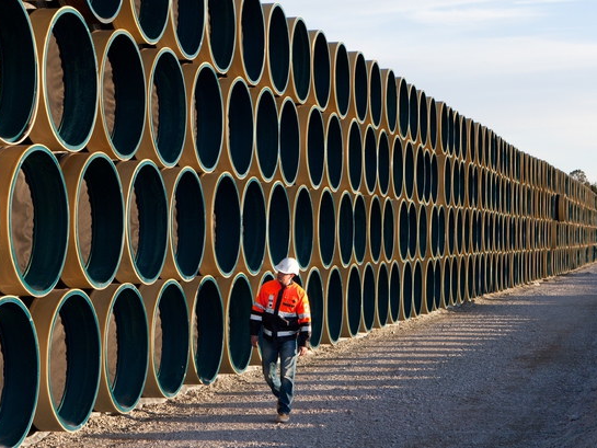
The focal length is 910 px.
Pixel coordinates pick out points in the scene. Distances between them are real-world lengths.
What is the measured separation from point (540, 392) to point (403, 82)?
8809 mm

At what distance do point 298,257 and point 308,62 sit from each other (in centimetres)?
273

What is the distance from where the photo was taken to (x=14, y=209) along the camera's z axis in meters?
6.43

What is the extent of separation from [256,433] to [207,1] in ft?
15.2

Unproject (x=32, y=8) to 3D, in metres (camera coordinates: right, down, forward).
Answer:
(-2.02, -1.64, 6.87)

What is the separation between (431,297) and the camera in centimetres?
1942

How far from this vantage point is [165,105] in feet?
29.1

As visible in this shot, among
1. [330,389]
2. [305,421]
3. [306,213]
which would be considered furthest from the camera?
[306,213]

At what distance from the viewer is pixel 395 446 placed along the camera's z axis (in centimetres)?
736

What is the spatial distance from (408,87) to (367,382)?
8911mm

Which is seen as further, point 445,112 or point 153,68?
point 445,112

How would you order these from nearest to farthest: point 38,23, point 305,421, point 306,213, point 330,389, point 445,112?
point 38,23 → point 305,421 → point 330,389 → point 306,213 → point 445,112

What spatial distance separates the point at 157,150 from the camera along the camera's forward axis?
27.4 feet

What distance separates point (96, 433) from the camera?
755cm

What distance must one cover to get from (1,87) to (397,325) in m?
11.3

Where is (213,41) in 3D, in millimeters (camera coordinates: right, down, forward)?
(-957, -2050, 10190)

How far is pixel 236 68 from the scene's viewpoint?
1027 centimetres

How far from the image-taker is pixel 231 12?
10.1m

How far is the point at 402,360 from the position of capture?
12.1 metres

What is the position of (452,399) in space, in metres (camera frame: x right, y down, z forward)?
(1.59, 1.80, 9.42)

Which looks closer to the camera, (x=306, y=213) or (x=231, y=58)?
(x=231, y=58)

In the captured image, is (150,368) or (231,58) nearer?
(150,368)

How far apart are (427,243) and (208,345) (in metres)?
9.56
